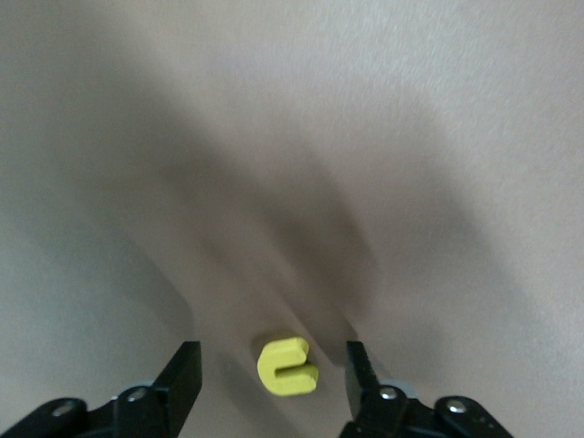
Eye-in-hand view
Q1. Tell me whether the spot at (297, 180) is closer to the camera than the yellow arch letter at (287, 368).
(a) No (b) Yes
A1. b

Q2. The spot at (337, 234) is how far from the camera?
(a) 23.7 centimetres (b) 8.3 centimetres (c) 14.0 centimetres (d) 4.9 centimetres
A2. c

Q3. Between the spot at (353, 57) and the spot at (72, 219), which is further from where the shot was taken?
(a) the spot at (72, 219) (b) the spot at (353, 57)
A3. a

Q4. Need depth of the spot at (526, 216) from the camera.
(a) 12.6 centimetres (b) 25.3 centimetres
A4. a

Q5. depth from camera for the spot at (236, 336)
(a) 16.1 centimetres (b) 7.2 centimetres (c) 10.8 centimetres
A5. a

